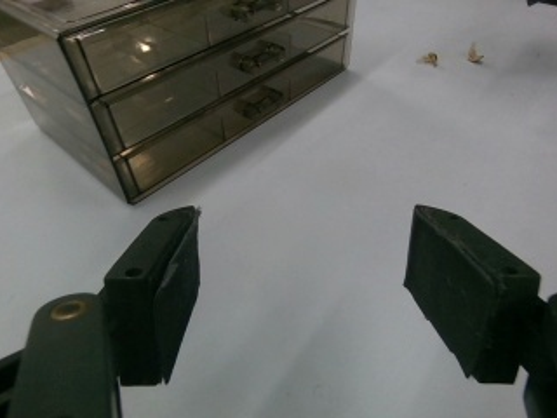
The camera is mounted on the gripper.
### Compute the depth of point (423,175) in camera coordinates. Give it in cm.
25.1

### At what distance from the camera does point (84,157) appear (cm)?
24.0

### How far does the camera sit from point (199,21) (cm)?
20.9

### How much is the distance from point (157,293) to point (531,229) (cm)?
22.5

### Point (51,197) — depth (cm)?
23.7

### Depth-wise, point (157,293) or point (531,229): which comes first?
point (157,293)

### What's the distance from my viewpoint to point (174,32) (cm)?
20.0

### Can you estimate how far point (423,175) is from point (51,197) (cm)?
24.2

